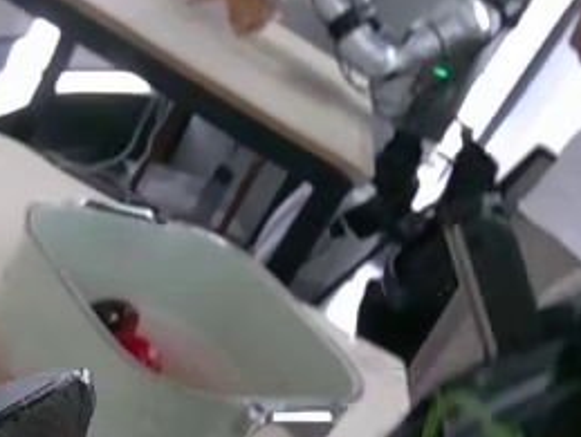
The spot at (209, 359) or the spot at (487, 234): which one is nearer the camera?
Should be the spot at (487, 234).
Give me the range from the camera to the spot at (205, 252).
Approximately 19.7 inches.
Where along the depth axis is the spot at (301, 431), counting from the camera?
It's 14.7 inches away.
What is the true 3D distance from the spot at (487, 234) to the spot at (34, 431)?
The distance is about 5.6 inches.
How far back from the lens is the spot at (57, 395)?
Looks like 3.6 inches.
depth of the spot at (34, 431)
Looks like 3.3 inches.
